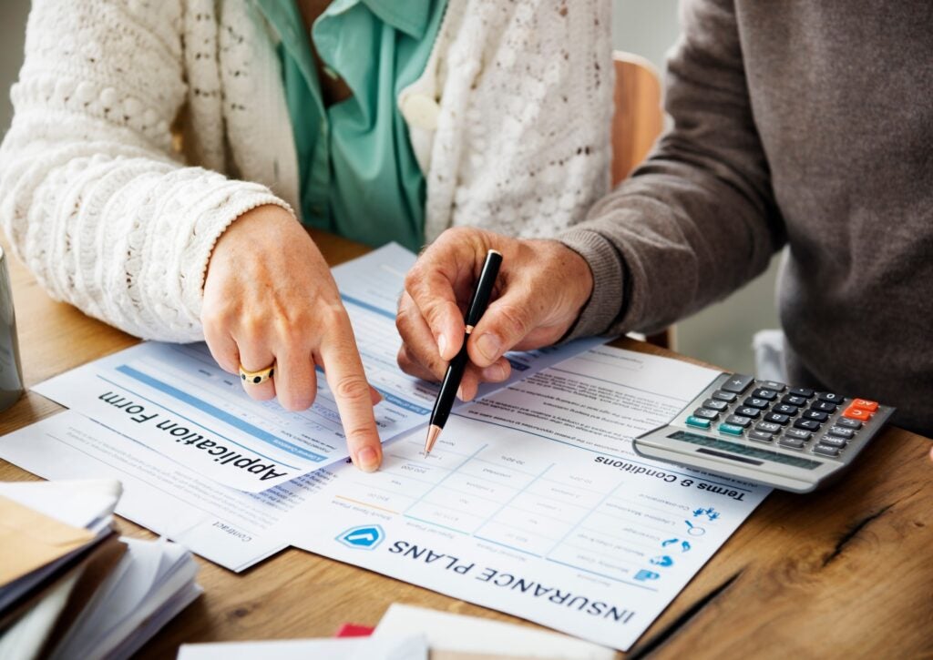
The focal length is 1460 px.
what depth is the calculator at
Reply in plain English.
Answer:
The calculator sits about 83.3 cm away.
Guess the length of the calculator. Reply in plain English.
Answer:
About 14.1 cm.
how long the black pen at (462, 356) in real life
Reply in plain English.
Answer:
13.1 cm.
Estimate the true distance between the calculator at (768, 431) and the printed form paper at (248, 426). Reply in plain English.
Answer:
approx 31.2 cm
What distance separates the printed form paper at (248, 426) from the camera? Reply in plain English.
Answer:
That's 89.6 cm.
